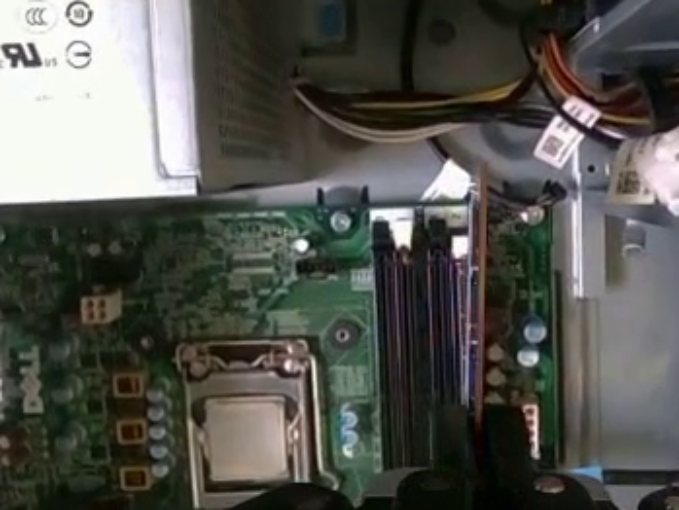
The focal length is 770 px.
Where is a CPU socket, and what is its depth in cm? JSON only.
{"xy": [253, 390], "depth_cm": 29.2}
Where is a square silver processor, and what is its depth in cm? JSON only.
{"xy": [246, 429], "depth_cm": 29.2}
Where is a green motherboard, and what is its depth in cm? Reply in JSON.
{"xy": [146, 366], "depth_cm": 29.5}
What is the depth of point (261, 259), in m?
0.292
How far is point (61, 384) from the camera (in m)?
0.295
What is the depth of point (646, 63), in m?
0.264
